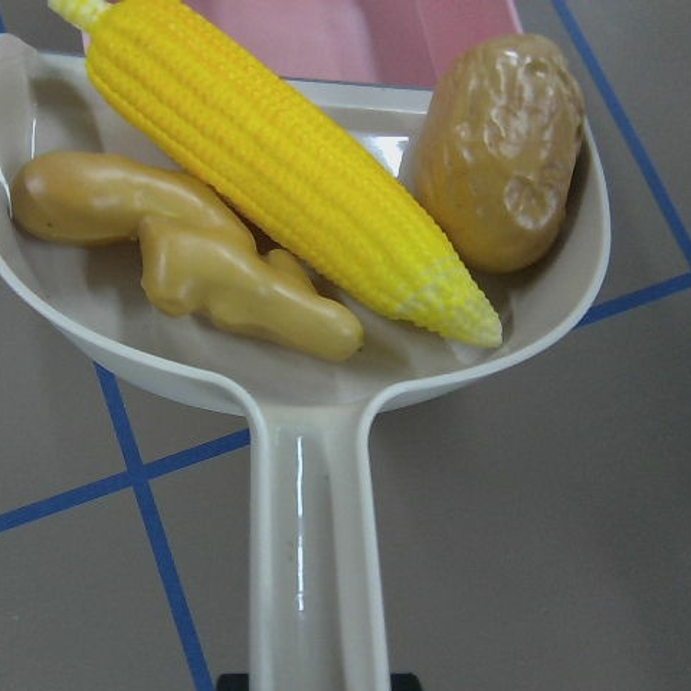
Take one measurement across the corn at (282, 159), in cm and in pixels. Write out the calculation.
Real size ≈ 4.3 cm
Edges: (241, 212), (321, 112)
Size in pixels = √((321 − 241)² + (212 − 112)²) = 128 px
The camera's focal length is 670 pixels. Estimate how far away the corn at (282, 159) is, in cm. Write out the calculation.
Distance from the camera = focal length × real size ÷ size in pixels = 670 × 4.3 ÷ 128 = 22.5 cm
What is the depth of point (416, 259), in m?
0.215
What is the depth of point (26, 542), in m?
0.402
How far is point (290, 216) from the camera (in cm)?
22.2
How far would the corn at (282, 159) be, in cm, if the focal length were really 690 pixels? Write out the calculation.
Distance from the camera = focal length × real size ÷ size in pixels = 690 × 4.3 ÷ 128 = 23.2 cm
